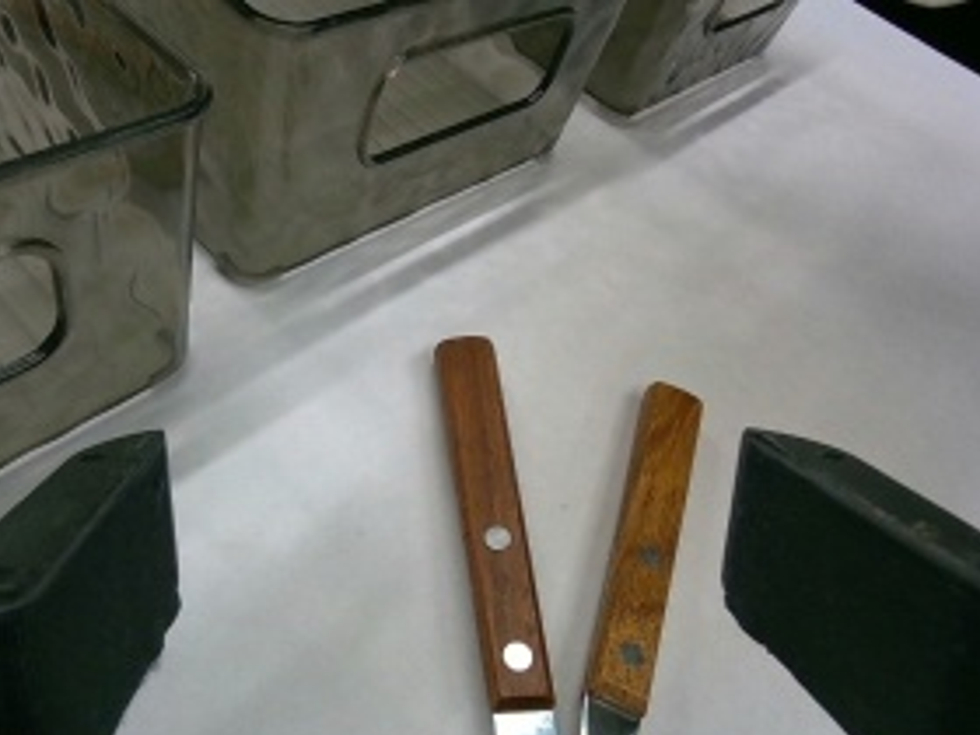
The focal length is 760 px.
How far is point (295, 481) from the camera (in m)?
0.182
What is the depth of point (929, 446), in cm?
24.5
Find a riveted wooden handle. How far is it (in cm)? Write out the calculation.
Pixel: (509, 610)
Endpoints: (463, 530), (522, 520)
Apparent size = √((522 − 463)² + (530 − 520)²) = 60 px
True size ≈ 1.4 cm
Depth = focal length × true size / apparent size = 760 × 1.4 / 60 = 17.7 cm
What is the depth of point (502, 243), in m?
0.251
